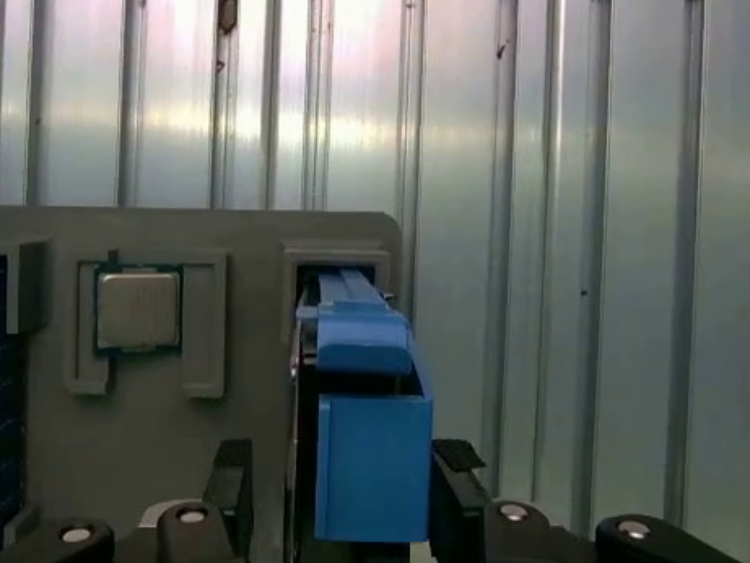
To set a sponge in the same half of the image as the processor chip seen at (139,309), should the robot put it in the left or right half? left
In the camera image, which one lacks the other on its left side: the processor chip seen at (139,309) or the disk seen at (363,417)? the processor chip
